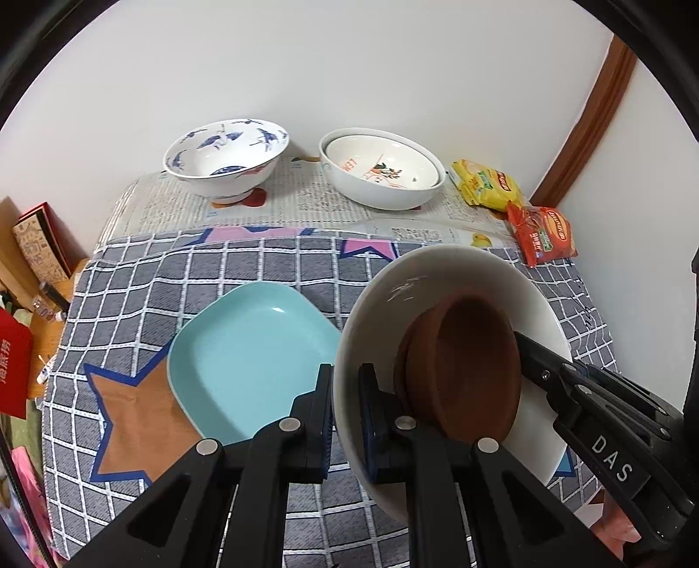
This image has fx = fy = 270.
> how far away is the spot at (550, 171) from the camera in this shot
It's about 50.3 cm away.
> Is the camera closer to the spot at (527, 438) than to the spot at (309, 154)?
Yes.
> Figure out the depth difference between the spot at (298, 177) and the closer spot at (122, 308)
About 17.2 cm further away.
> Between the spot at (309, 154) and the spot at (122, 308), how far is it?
Estimated: 39.2 cm.
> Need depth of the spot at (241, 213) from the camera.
33.7 cm or so.
